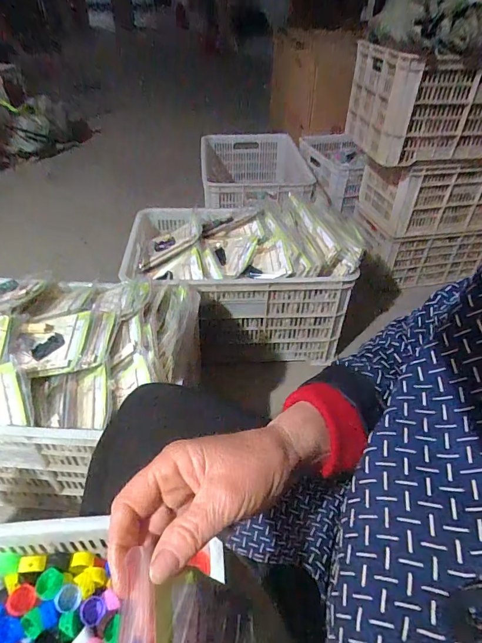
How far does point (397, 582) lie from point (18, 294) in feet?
2.90

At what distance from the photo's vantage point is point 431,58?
0.97 meters

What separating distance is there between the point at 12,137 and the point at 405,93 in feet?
6.67

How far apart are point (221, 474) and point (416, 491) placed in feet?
0.36

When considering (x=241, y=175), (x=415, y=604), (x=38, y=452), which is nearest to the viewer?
(x=415, y=604)

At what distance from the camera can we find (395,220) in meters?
1.27

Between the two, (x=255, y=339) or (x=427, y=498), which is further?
(x=255, y=339)

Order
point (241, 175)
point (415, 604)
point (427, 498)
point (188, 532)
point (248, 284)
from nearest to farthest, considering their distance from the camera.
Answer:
point (415, 604) < point (427, 498) < point (188, 532) < point (248, 284) < point (241, 175)

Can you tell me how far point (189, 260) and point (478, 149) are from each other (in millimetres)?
876

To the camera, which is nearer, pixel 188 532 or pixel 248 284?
pixel 188 532

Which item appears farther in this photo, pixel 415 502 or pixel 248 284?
pixel 248 284

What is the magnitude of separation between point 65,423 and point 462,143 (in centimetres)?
122.3

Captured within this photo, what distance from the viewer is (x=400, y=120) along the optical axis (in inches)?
40.99

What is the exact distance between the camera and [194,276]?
3.389ft

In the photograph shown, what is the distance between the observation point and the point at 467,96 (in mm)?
1034

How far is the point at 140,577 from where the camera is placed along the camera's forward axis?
0.735ft

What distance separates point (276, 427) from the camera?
0.942ft

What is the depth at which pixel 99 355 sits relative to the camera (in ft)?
2.42

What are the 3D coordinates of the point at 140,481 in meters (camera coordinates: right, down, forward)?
(-0.062, 0.098, 0.245)

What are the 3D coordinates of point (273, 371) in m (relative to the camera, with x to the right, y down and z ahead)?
(0.094, 0.144, 1.155)

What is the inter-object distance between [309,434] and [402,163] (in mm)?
1074

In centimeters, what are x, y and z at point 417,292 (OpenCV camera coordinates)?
(63.6, -10.5, 143.6)

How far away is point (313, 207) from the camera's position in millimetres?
1111
